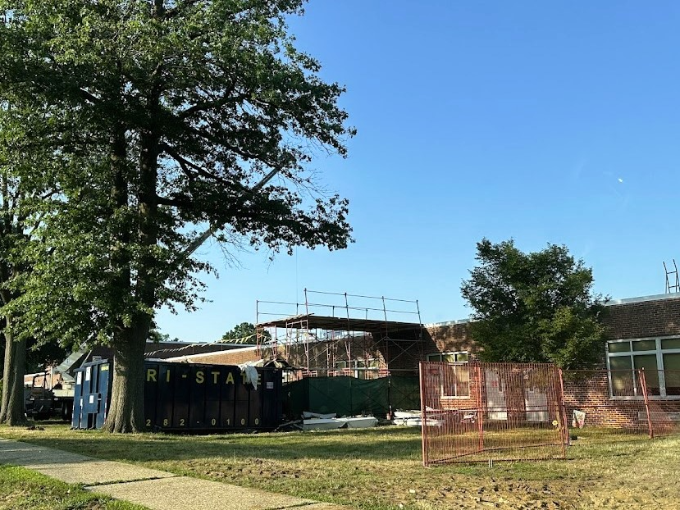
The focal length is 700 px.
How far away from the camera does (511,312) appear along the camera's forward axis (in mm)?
21378

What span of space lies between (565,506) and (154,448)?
9099 millimetres

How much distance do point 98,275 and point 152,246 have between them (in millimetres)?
1473

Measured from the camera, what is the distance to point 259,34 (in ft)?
56.4

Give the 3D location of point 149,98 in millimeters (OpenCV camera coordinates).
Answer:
(-4841, -3973, 17701)

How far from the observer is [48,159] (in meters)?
18.0

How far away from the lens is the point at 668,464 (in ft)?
32.8

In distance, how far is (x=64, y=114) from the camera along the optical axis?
698 inches

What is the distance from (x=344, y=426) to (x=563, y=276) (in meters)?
8.85

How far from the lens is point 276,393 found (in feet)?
76.0

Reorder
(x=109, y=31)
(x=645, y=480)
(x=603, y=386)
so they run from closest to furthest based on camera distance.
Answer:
(x=645, y=480)
(x=109, y=31)
(x=603, y=386)

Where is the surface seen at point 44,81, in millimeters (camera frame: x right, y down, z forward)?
(-6745, -3962, 15848)

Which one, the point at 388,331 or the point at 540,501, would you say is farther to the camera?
the point at 388,331

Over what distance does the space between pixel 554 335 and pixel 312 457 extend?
9810 mm

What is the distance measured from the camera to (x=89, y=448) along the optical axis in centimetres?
1418

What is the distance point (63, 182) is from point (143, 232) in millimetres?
2392

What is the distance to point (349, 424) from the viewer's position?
24.2 m

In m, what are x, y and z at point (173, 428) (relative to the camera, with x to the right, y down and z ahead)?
(-4.91, 5.11, 20.53)

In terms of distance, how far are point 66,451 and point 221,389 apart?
8289 millimetres

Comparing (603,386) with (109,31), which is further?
(603,386)

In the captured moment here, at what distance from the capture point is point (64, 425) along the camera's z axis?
90.1 feet

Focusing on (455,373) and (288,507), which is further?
(455,373)

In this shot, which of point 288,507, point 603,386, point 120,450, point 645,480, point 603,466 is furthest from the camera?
point 603,386
